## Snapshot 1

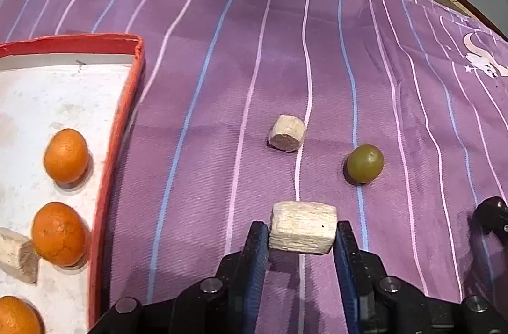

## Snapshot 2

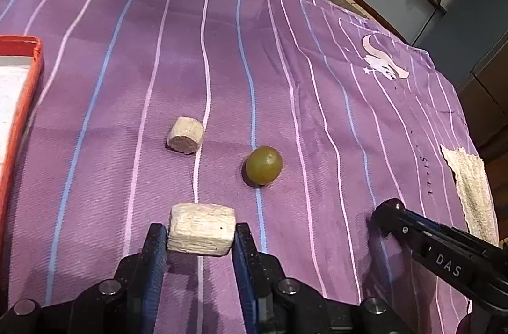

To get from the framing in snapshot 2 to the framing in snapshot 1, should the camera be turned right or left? left
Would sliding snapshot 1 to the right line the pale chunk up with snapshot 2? no
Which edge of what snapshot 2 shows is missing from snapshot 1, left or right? right
